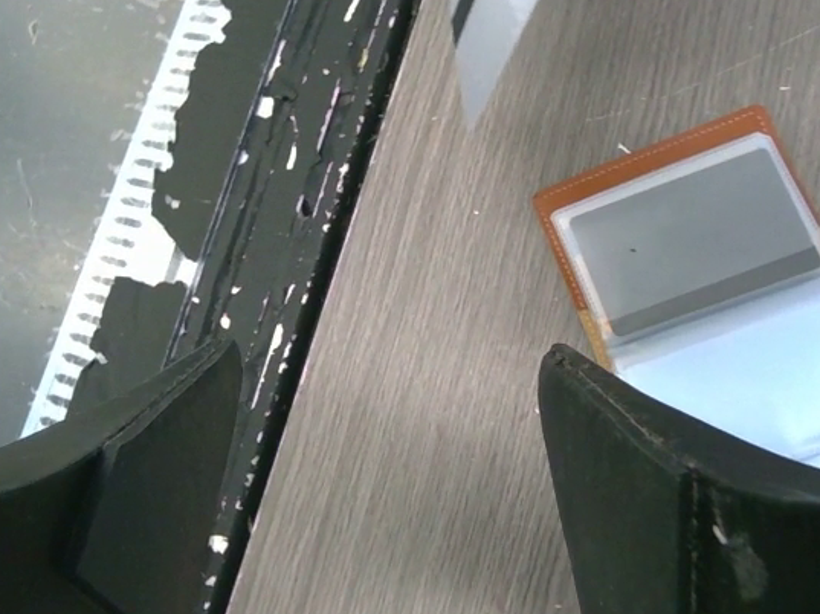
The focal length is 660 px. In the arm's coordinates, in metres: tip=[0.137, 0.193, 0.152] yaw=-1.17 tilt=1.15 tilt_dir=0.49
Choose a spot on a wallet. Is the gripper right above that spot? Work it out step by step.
Wallet: at (730, 323)
Going straight down, the gripper lands at: (455, 405)
Error right in the picture ≈ 0.111 m
Error up in the picture ≈ 0.028 m
Picture right, in the arm's axes = (cos(yaw), sin(yaw)) = (cos(-1.17), sin(-1.17)) = (0.390, -0.921)
Picture up, in the arm's axes = (-sin(yaw), cos(yaw)) = (0.921, 0.390)
Move = error right × picture right + error up × picture up = 0.111 × (0.390, -0.921) + 0.028 × (0.921, 0.390) = (0.069, -0.091) m
Goal = tip + move = (0.137, 0.193) + (0.069, -0.091) = (0.206, 0.102) m
Length of the move = √(0.069² + (-0.091)²) = 0.114 m
Lined up (within 0.02 m)? 0.114 ≥ 0.02, so no
